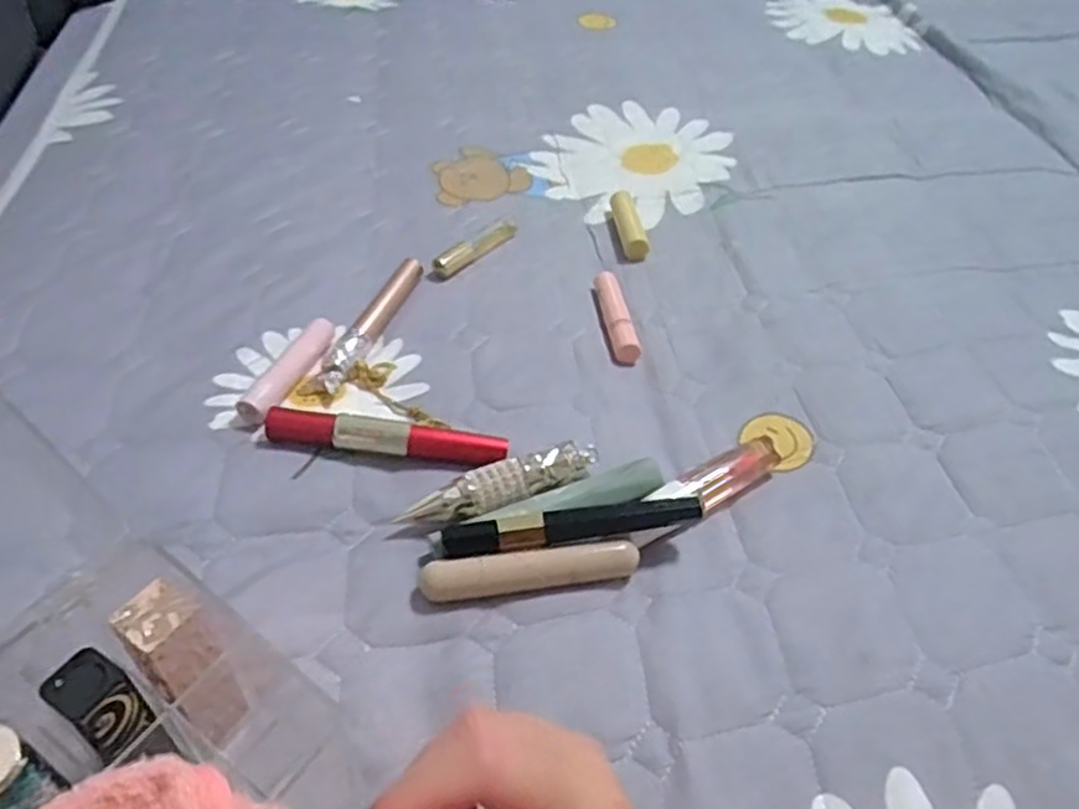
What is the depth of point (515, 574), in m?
0.367
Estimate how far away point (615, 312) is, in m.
0.522
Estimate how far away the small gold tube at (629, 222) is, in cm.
59.3
